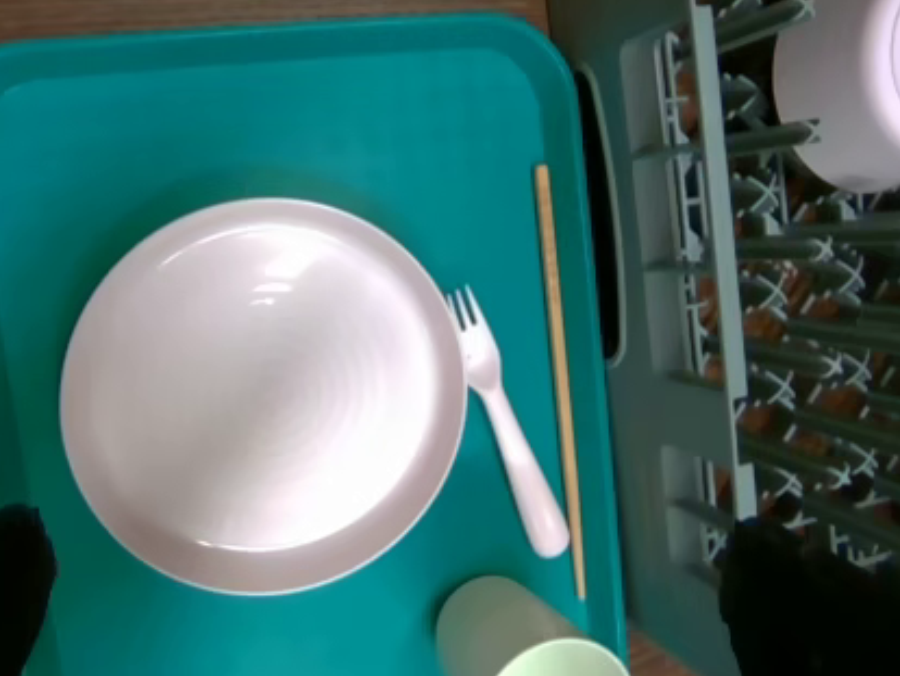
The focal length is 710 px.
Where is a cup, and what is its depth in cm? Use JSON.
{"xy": [505, 640], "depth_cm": 30.9}
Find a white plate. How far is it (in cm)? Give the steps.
Position in the image: (264, 401)
Edge pixels: (61, 396), (466, 396)
Apparent span = 466 - 61 = 405 px
True span ≈ 18.6 cm
Depth = focal length * true span / apparent span = 710 * 18.6 / 405 = 32.6 cm
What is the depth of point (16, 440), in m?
0.320
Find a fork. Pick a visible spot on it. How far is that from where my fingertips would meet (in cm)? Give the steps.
Where the fingertips would meet: pixel (381, 543), depth ≈ 9.5 cm
Fork: pixel (544, 522), depth ≈ 37.7 cm
Forward = object depth - fingertip depth = 37.7 - 9.5 = 28.2 cm
Right of the fingertips ≈ 8.4 cm
Down from the fingertips ≈ 8.9 cm
Total distance = sqrt(forward^2 + right^2 + down^2) = sqrt(28.2^2 + 8.4^2 + 8.9^2) = 30.7 cm
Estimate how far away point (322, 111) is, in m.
0.344
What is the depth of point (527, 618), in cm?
32.2
